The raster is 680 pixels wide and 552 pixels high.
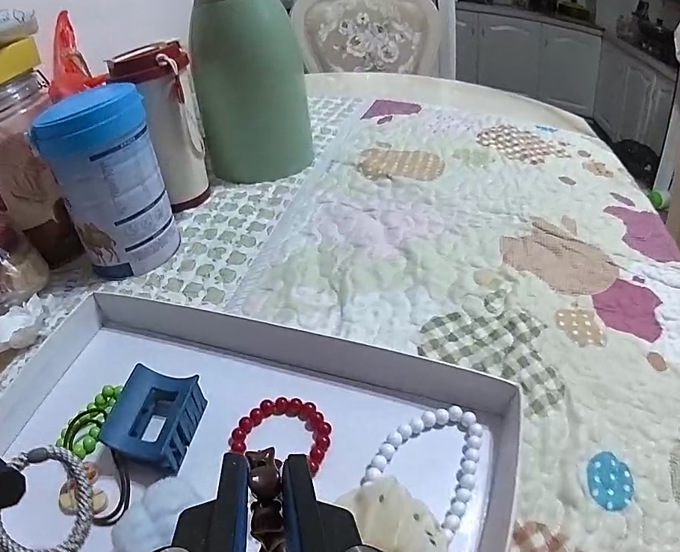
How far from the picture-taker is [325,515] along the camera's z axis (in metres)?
0.09

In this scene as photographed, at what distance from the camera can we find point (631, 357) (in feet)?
1.06

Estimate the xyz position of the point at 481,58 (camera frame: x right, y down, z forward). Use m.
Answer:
(1.052, -1.558, 2.930)

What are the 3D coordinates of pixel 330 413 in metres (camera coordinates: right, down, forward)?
(-0.005, 0.088, 0.288)

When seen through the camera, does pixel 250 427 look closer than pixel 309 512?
No

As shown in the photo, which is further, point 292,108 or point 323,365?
point 292,108

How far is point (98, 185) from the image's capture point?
1.156 ft

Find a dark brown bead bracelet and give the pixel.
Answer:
(269, 521)

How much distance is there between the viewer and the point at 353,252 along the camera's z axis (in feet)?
1.39

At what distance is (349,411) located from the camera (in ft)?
0.95

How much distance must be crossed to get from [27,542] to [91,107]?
0.33 meters

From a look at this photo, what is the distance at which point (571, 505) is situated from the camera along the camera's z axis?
0.767 feet

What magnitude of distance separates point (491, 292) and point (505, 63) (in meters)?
3.15

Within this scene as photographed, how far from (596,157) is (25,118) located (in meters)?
0.74

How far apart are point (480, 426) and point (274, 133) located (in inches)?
15.37

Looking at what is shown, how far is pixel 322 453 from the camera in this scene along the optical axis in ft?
0.85

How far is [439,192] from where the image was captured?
506 millimetres

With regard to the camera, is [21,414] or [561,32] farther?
[561,32]
